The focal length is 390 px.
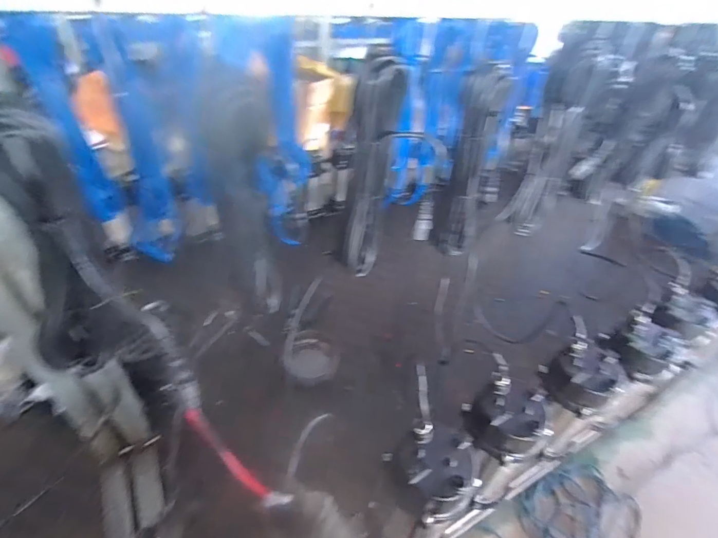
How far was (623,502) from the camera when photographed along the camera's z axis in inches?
58.73

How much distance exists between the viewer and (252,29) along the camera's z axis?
748 mm

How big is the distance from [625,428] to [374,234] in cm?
182.4

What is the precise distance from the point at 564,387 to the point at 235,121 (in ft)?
3.057

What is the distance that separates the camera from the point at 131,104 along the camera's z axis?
706mm

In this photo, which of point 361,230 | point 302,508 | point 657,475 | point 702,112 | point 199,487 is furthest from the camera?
point 657,475

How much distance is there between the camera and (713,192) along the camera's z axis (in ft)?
5.458

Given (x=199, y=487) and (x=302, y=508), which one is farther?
(x=199, y=487)

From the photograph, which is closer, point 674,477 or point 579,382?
point 579,382

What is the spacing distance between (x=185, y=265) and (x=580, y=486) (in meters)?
1.688

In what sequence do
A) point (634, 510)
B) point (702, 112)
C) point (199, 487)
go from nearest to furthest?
point (199, 487) → point (702, 112) → point (634, 510)

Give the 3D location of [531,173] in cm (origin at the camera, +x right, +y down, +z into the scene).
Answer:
(33.9, -18.9, 76.2)

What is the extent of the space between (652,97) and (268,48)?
0.817 m

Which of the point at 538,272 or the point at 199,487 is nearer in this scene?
the point at 199,487

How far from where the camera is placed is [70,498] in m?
0.693

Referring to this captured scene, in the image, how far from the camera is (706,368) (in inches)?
78.26

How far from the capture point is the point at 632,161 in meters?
1.023

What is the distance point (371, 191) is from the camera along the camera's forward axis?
0.597 m

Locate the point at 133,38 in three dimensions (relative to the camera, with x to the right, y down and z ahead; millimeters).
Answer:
(-374, -383, 642)

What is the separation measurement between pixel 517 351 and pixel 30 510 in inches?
38.14

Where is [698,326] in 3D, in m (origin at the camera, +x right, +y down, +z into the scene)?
(0.743, 0.127, 0.847)

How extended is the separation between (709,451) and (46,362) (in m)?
2.585

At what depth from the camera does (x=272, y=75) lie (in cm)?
85.4
